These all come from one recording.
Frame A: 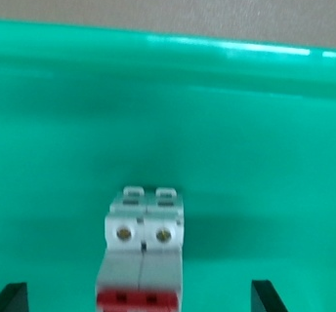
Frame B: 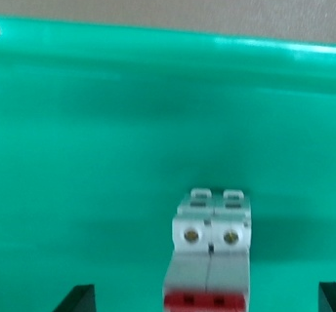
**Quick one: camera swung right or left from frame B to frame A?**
right

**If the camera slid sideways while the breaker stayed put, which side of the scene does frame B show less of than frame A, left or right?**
right

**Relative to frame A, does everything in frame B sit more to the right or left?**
right

